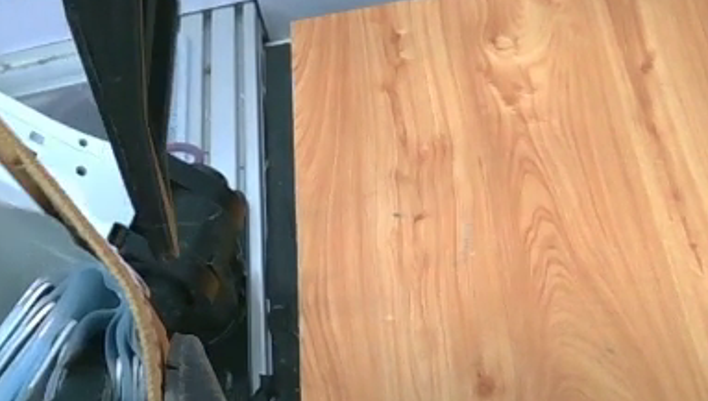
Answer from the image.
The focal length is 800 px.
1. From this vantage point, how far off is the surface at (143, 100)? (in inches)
Maybe 6.9 in.
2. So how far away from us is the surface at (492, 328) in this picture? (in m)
That's 0.532 m.
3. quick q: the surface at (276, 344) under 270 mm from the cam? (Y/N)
N
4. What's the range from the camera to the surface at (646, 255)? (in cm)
Roughly 54.8 cm from the viewpoint.
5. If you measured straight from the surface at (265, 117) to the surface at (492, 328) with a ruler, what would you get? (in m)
The distance is about 0.256 m.
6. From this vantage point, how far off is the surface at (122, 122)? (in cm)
17.5 cm, roughly.
